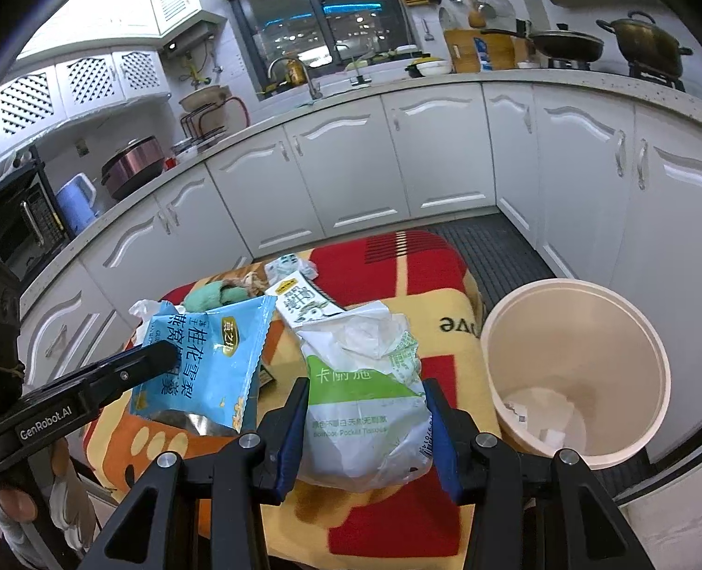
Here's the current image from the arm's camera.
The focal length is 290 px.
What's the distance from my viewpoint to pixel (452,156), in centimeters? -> 121.1 cm
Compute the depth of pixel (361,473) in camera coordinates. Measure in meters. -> 0.084 m
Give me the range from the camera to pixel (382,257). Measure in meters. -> 0.369 m
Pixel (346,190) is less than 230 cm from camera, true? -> yes
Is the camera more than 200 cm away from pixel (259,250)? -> no
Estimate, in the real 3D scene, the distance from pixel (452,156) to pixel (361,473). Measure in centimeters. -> 140.1 cm
